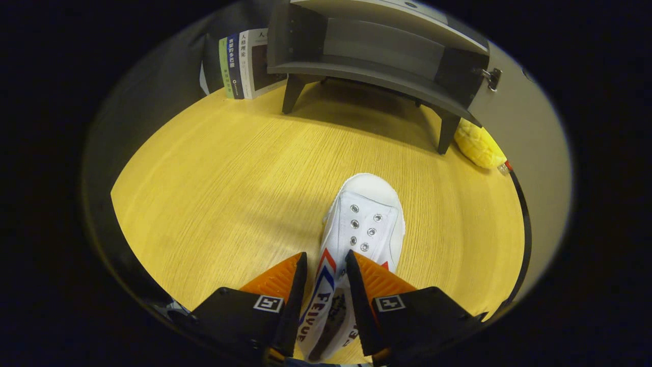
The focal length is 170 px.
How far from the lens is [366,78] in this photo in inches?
6.69

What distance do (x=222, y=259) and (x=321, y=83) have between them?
509mm

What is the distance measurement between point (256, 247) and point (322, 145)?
0.597ft

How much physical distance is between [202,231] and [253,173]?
4.53 inches

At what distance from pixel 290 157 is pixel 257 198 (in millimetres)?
79

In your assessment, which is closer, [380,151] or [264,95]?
[380,151]

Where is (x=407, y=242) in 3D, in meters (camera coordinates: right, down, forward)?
(0.089, 0.070, 0.171)

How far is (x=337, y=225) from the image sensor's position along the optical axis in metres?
0.139

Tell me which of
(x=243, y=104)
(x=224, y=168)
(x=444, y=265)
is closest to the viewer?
(x=444, y=265)

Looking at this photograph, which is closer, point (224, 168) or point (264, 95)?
point (224, 168)

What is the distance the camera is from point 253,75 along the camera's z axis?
10.27 inches

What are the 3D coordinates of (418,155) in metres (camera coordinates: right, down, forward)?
(0.148, -0.066, 0.247)

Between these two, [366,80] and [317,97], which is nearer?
[366,80]

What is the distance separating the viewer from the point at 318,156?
8.97 inches

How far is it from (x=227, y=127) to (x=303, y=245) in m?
0.289

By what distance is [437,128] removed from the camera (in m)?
0.311

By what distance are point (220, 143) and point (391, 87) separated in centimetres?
29.0

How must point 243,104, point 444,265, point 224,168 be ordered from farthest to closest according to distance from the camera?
point 243,104
point 224,168
point 444,265

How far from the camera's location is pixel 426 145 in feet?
0.869

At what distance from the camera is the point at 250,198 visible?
0.188 m

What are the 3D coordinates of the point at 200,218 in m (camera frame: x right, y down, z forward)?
(-0.169, 0.043, 0.167)

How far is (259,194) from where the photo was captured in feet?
0.627

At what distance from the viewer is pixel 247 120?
273 mm
